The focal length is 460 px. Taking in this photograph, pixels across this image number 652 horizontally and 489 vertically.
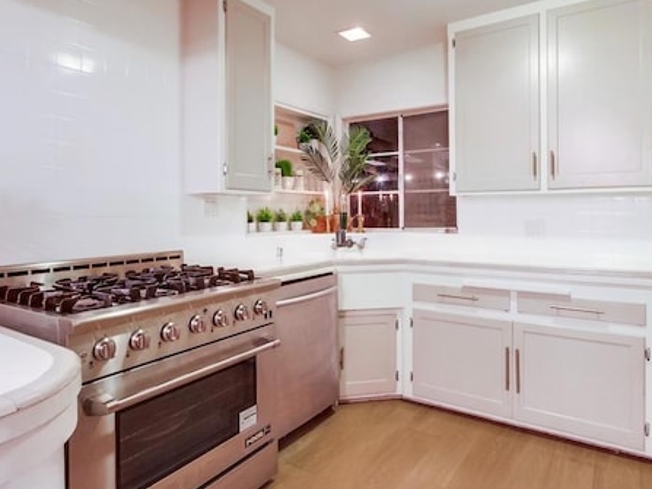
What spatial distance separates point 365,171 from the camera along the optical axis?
3.86 m

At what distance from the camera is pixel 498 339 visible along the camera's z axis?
253cm

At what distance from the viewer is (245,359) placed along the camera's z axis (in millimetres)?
1937

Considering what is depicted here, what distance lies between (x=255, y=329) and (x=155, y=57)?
1562 mm

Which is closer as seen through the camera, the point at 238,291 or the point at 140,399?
the point at 140,399

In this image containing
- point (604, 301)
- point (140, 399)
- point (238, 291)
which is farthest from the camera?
point (604, 301)

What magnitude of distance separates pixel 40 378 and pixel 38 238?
1381 mm

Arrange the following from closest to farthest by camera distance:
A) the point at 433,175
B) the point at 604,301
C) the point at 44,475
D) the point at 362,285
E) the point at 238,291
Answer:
the point at 44,475 → the point at 238,291 → the point at 604,301 → the point at 362,285 → the point at 433,175

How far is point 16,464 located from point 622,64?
3.06m

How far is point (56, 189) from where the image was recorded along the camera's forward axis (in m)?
2.03

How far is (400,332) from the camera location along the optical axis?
9.52 ft

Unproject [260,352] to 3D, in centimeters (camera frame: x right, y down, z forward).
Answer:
(-28, 47, 199)

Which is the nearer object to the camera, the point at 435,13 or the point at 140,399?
the point at 140,399

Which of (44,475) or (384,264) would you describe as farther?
(384,264)

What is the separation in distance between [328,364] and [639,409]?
1.56m

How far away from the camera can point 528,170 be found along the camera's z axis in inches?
110

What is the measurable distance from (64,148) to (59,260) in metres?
0.51

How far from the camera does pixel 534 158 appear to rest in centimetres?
277

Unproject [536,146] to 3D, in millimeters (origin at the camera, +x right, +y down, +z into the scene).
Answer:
(1284, -598, 2758)

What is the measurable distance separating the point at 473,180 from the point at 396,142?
1027 millimetres

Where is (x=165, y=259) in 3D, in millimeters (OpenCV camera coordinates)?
(-853, 76, 2444)

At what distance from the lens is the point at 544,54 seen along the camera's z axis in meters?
2.70

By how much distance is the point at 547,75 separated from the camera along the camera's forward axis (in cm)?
269
